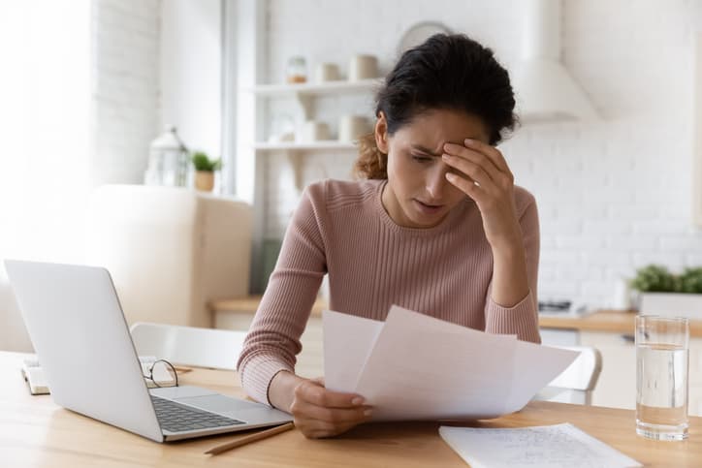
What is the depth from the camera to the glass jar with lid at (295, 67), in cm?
382.8
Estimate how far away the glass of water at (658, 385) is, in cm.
101.9
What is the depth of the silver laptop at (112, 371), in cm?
106.3
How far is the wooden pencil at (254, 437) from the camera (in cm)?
100.7
